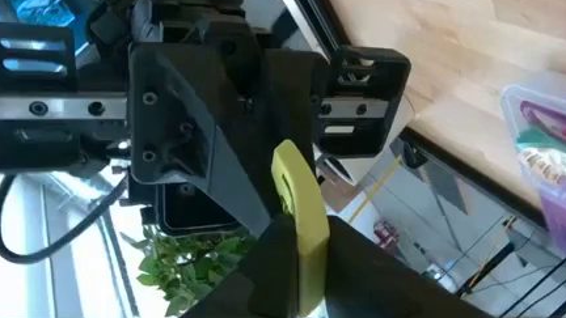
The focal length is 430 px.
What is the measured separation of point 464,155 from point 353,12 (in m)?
0.257

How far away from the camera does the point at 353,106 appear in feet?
0.705

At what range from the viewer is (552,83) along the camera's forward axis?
32.0 centimetres

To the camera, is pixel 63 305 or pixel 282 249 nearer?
pixel 282 249

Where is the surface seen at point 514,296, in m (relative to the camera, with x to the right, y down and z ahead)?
(1.798, 1.070, 3.313)

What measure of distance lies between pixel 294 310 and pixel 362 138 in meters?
0.170

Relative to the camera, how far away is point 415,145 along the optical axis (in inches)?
27.54

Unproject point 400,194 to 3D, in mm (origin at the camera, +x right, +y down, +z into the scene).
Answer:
(1413, 427, 5160)

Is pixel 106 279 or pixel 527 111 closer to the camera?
pixel 527 111

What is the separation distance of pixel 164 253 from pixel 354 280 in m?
0.542

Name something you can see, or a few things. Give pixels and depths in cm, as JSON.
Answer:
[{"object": "tiny yellow block", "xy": [300, 230], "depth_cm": 9.6}]

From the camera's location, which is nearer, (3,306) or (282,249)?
(282,249)

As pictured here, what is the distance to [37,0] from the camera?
1.352m

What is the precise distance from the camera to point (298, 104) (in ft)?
0.498

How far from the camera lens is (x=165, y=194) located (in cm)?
21.9

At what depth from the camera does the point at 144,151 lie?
16.5cm

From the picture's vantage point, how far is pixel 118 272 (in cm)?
349.2

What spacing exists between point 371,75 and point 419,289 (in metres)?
0.160
